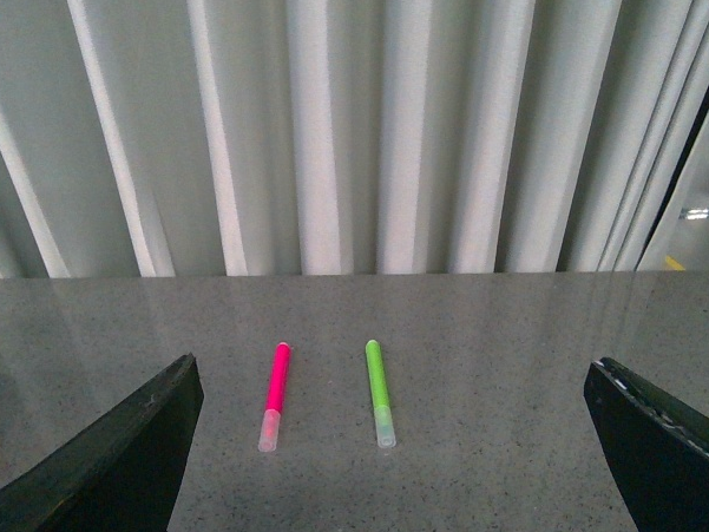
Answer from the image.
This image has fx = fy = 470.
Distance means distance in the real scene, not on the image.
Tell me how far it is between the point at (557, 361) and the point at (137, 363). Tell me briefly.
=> Close to 45.9 cm.
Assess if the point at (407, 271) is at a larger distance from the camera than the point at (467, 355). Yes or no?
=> Yes.
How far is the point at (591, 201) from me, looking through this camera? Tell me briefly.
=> Roughly 63.7 cm.
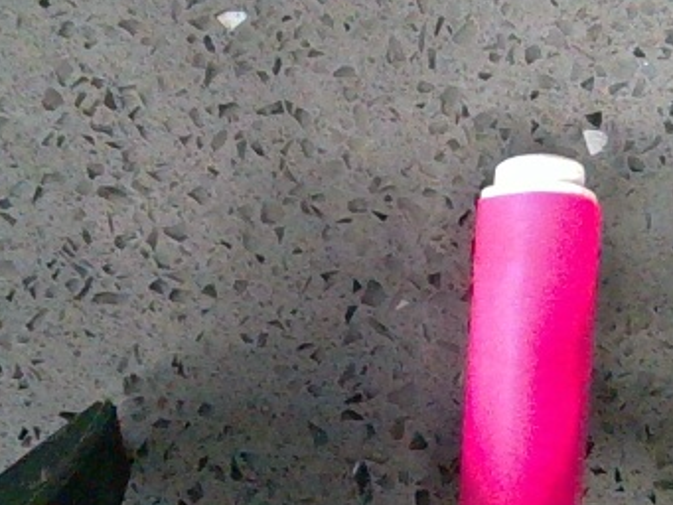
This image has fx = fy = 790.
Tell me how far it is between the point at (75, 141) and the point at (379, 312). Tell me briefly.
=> Close to 5.0 cm.
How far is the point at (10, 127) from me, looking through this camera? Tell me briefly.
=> Roughly 11.4 cm.
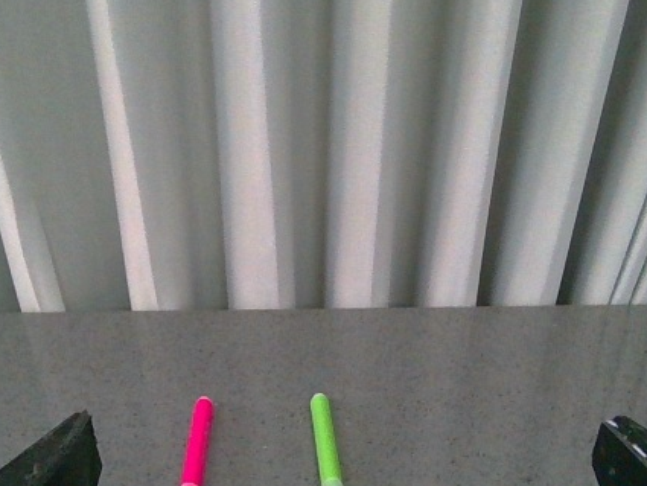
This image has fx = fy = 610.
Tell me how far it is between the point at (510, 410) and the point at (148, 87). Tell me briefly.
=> Close to 43.9 cm.
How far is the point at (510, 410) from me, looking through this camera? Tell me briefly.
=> Roughly 52.1 cm.
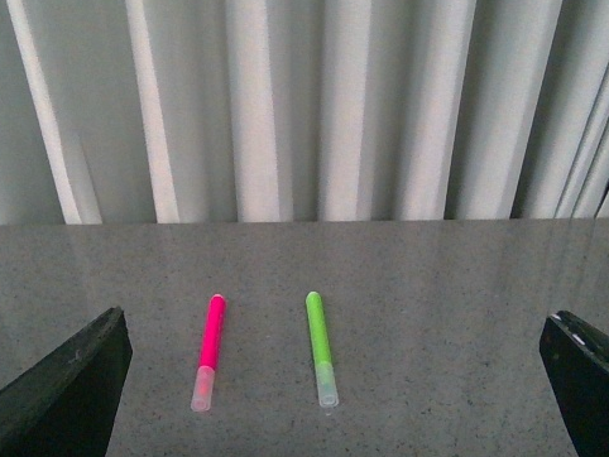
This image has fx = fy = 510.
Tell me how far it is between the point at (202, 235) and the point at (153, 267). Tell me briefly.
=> Close to 8.5 cm.
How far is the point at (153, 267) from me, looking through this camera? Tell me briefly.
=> Roughly 58.8 cm.
